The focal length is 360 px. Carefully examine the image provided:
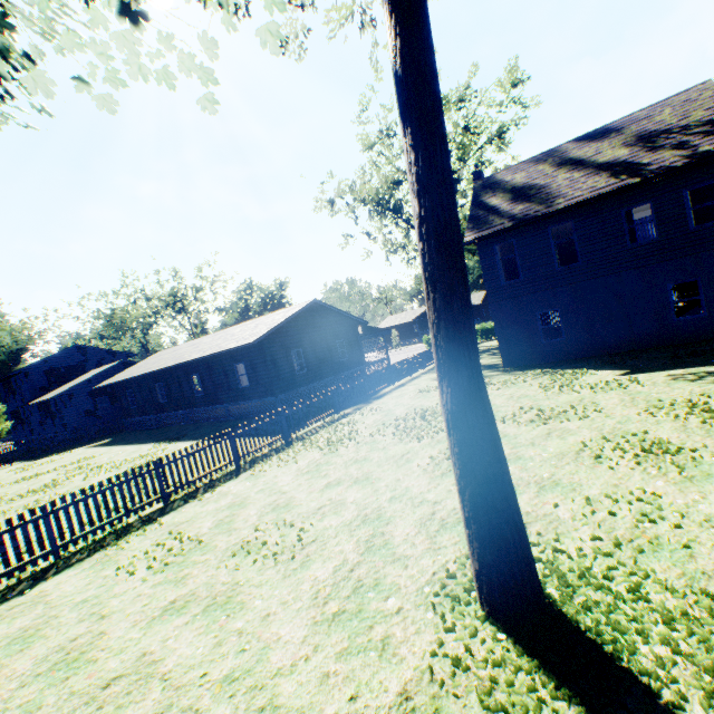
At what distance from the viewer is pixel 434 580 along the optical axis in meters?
4.62

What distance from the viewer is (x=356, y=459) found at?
1007 centimetres

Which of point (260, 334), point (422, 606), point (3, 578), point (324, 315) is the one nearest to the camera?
point (422, 606)

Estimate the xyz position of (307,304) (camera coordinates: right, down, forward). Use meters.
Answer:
(-3.35, -3.58, 24.11)

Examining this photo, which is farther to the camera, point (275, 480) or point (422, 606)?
point (275, 480)

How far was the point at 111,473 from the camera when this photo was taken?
15.9m

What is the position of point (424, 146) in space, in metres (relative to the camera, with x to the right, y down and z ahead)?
(0.66, -2.07, 3.51)

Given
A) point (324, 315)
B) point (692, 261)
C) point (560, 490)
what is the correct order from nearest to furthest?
point (560, 490)
point (692, 261)
point (324, 315)

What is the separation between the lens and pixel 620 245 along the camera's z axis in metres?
15.5

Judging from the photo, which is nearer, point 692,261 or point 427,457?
point 427,457

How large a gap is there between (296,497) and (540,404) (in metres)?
7.86

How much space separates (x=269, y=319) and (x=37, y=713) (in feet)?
72.1

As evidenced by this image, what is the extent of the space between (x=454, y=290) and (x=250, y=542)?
603 cm

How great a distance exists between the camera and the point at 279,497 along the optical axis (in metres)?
8.63

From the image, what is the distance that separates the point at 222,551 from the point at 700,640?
21.8 ft

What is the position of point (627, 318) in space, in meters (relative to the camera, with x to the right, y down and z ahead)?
(11.98, -1.70, 15.80)

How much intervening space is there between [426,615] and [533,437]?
5793mm

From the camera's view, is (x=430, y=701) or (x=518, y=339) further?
(x=518, y=339)

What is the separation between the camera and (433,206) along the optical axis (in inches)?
139

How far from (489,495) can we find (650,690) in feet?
5.71

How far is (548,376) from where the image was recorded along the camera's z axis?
14688mm

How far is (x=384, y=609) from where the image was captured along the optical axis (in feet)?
14.2

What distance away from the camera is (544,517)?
5.41 m
